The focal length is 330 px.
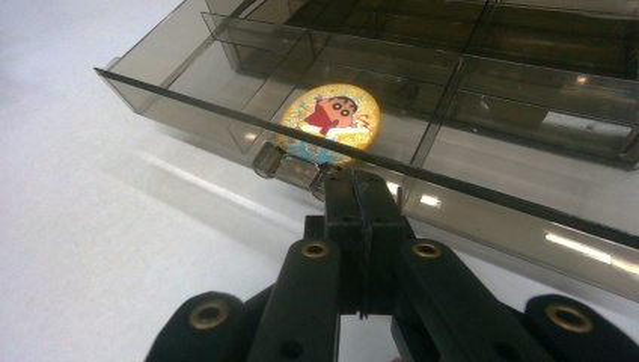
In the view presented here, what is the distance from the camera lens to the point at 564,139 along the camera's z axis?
0.487ft

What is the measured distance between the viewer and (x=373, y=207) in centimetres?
8.0

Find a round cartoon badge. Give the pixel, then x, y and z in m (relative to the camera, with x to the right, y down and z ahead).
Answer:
(329, 119), at (0.004, -0.025, 0.135)

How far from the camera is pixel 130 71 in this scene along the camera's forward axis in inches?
6.30

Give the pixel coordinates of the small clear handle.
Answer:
(291, 166)

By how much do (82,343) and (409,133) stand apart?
17.9 cm

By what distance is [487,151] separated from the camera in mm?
163

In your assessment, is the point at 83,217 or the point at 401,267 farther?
the point at 83,217

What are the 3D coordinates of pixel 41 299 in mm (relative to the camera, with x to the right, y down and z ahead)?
(-127, 54, 148)

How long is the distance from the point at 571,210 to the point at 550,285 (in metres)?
0.037

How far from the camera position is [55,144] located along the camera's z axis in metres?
0.216

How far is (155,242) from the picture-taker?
0.521 feet

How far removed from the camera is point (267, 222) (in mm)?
157

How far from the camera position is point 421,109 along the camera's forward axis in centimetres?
17.5

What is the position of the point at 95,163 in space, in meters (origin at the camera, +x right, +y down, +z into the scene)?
(-0.136, -0.010, 0.198)

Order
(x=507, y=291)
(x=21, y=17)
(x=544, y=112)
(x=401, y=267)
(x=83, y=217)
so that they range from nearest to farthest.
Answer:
1. (x=401, y=267)
2. (x=507, y=291)
3. (x=544, y=112)
4. (x=83, y=217)
5. (x=21, y=17)

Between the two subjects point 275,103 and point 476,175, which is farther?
point 275,103

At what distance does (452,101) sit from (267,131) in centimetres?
10.0

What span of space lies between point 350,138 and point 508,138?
0.088m
